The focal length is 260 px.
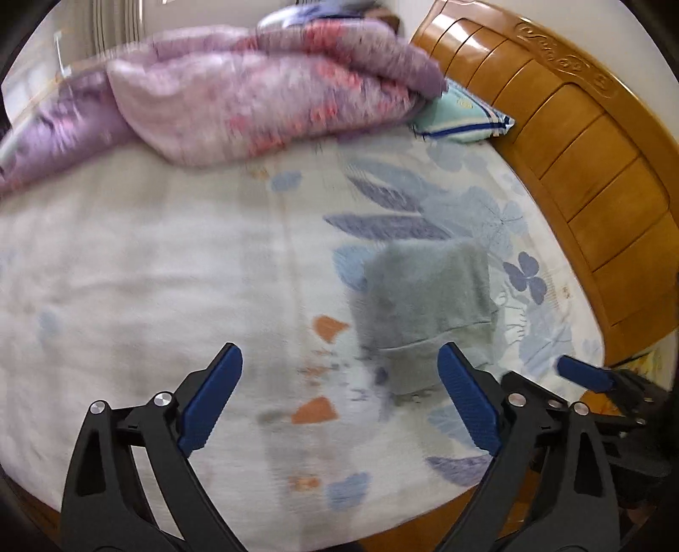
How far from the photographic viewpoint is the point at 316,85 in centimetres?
45.9

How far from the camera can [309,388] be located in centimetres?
28.6

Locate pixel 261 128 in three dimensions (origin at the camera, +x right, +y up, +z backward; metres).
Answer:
(-0.160, 0.296, -0.454)

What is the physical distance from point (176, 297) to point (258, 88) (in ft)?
1.485

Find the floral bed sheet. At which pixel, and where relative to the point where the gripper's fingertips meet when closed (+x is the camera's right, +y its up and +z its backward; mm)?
(170, 263), offset (-271, 48, -222)

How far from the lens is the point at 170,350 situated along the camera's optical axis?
0.270 metres

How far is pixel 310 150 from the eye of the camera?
550mm

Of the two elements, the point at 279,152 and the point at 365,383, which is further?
the point at 279,152

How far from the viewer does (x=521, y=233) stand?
520 millimetres

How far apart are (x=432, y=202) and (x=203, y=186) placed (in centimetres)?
48.8

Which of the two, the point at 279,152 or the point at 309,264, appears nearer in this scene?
the point at 309,264

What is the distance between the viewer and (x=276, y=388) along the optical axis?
0.914ft

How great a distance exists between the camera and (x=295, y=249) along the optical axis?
1.339ft

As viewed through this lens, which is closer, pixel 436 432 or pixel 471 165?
pixel 436 432

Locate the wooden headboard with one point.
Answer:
(573,140)

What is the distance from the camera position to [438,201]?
535 millimetres

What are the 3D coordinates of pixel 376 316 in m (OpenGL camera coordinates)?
(0.051, -0.060, -0.345)

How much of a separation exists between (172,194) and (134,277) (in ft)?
0.673

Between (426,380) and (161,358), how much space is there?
1.096 ft

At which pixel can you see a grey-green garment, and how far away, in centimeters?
[425, 306], 29.0 centimeters
